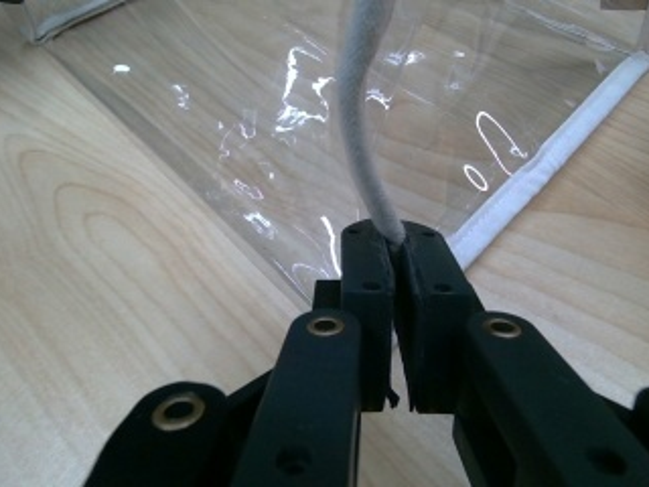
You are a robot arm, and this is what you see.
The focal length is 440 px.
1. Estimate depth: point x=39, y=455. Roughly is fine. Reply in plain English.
Point x=39, y=455 sits about 126 mm away.
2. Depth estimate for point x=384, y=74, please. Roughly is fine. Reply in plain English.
204 mm.
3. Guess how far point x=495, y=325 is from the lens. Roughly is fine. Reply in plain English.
Roughly 72 mm from the viewpoint.
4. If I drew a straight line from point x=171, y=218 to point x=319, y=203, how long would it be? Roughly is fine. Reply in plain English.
Around 55 mm.
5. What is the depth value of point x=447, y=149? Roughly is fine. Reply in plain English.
175 mm from the camera.
